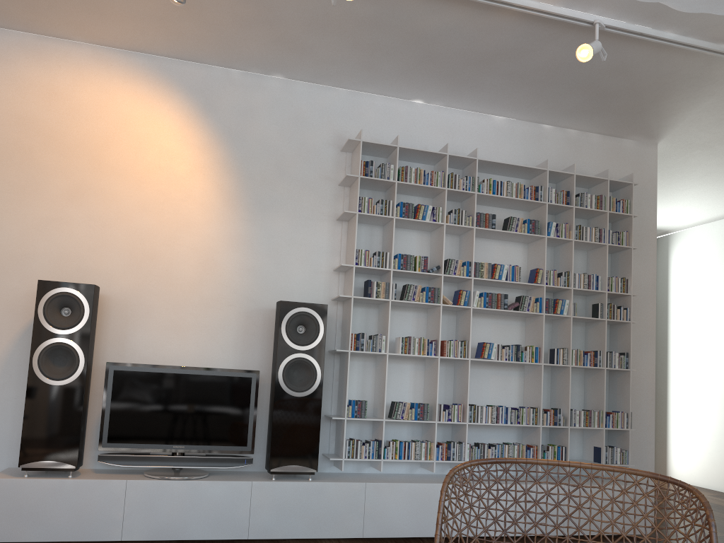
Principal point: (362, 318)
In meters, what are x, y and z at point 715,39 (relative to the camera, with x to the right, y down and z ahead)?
(1.86, -1.47, 3.28)

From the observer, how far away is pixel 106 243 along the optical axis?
3624mm

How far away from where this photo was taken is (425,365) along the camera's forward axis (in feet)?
13.4

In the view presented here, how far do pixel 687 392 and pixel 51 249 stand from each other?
6.24 meters

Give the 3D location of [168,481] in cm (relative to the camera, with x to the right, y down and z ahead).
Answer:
(-101, 85, 328)

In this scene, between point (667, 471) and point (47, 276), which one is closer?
point (47, 276)

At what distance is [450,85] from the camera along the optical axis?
3.95 m

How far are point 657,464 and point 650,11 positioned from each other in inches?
213

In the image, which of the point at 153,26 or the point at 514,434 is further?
the point at 514,434

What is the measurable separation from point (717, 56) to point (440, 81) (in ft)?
5.06

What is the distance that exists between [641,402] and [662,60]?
7.54 ft

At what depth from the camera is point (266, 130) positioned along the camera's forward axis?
155 inches

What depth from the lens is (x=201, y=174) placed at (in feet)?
12.5

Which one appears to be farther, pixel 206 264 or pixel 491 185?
pixel 491 185

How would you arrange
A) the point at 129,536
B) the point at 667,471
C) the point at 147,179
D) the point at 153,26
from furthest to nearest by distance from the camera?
the point at 667,471 → the point at 147,179 → the point at 153,26 → the point at 129,536

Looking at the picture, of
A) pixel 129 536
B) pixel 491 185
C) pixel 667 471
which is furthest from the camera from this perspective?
pixel 667 471

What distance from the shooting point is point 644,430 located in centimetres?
448

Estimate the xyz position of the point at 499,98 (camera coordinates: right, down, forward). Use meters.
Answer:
(0.90, -1.44, 4.10)

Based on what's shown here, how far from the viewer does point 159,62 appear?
3.79 meters

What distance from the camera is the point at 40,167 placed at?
11.7 ft

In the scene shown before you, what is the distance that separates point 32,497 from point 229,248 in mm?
1705

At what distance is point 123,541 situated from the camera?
10.7 ft

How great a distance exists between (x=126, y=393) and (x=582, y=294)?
3031 mm
